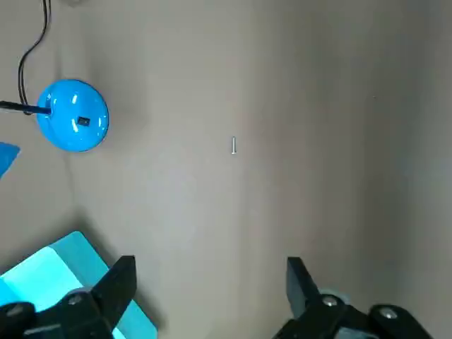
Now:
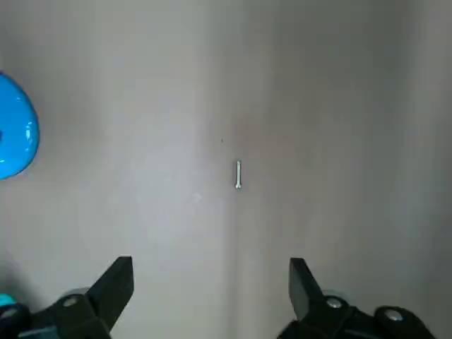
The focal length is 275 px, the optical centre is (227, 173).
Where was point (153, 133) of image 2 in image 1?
[180, 120]
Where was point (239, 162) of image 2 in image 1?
[234, 138]
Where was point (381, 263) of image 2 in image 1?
[330, 204]
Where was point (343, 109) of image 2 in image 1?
[297, 103]
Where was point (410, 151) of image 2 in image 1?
[341, 128]
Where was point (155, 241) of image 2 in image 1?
[180, 192]
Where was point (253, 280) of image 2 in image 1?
[245, 218]
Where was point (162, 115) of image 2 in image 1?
[186, 108]
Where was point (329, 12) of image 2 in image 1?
[285, 46]
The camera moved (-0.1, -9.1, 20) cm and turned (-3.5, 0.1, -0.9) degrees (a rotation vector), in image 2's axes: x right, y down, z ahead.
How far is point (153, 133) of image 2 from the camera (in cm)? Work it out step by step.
In image 1: (180, 120)
Lens distortion: small
Corrected for the turn = (180, 120) rotated by (3.5, -0.1, 0.9) degrees = (180, 102)
Shift in y = 102 - 133 = -31 px
Pixels from centre = 102 - 173 = -71 px
Depth = (focal length * move down - pixels from centre * move ahead) / shift = (275 * (-9.1) - (-71) * 20) / (-31) = (-2502.5 - (-1420)) / (-31) = -1082.5 / (-31) = 34.9 cm
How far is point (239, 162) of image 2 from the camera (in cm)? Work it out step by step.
In image 1: (234, 138)
Lens distortion: small
Corrected for the turn = (234, 138) rotated by (3.5, -0.1, 0.9) degrees = (234, 121)
Shift in y = 121 - 162 = -41 px
Pixels from centre = 121 - 173 = -52 px
Depth = (focal length * move down - pixels from centre * move ahead) / shift = (275 * (-9.1) - (-52) * 20) / (-41) = (-2502.5 - (-1040)) / (-41) = -1462.5 / (-41) = 35.7 cm
